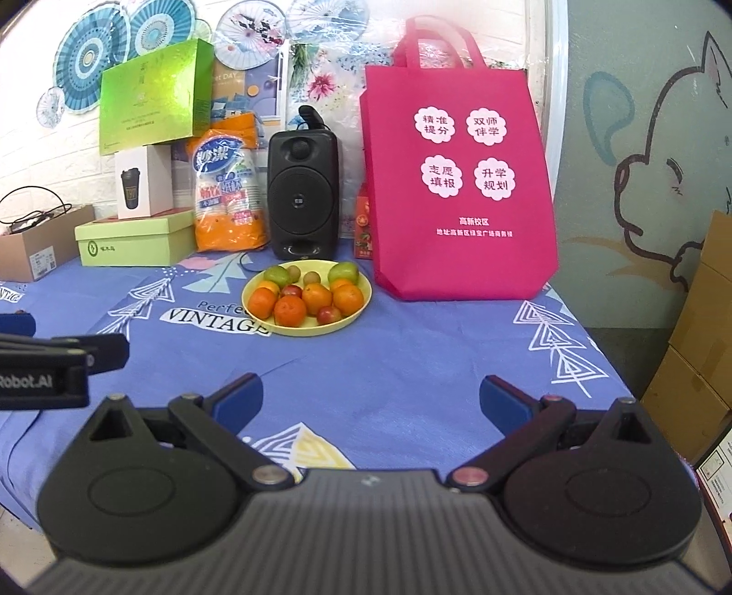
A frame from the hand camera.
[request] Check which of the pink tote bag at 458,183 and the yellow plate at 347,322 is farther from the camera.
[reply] The pink tote bag
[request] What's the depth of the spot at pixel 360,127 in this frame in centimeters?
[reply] 60.6 centimetres
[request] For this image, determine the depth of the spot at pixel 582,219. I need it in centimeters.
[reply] 65.9 centimetres
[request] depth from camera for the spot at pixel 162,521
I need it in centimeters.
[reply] 3.7 centimetres
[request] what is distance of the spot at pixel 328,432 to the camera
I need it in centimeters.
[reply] 26.8 centimetres
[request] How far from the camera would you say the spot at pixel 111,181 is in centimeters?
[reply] 63.6 centimetres
